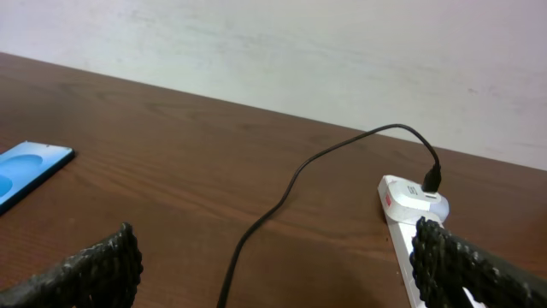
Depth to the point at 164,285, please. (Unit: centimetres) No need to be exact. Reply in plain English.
The camera sees the point at 164,285 at a depth of 25 cm.

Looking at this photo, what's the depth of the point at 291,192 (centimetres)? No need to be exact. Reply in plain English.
From where the picture was taken, the point at 291,192 is about 39 cm away.

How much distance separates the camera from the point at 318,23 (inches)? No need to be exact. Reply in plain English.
Relative to the camera, the point at 318,23 sits at a depth of 21 in.

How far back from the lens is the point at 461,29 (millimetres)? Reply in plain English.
The point at 461,29 sits 497 mm from the camera.

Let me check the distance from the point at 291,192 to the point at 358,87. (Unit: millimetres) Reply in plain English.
Taking depth into account, the point at 291,192 and the point at 358,87 are 306 mm apart.

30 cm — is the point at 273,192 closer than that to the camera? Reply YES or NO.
NO

